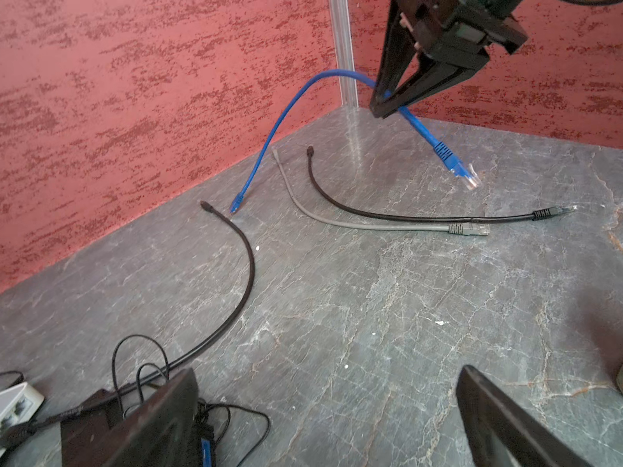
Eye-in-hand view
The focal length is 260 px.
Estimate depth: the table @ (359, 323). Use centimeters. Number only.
26.1
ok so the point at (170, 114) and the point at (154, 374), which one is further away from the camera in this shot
point at (170, 114)
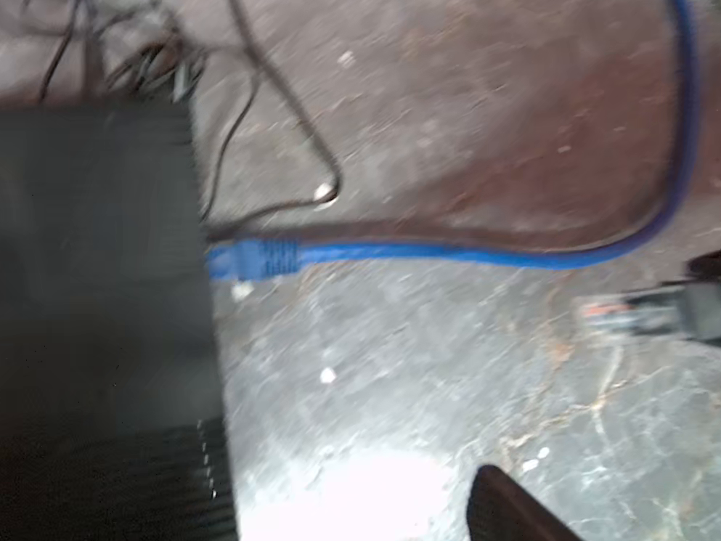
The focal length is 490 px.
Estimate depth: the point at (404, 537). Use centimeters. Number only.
19.6
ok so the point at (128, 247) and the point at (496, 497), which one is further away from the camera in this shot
point at (128, 247)
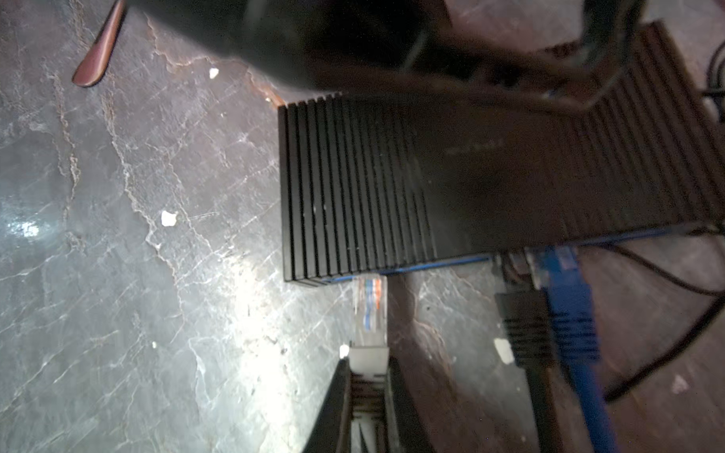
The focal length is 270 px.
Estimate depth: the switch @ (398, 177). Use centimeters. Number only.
9.3
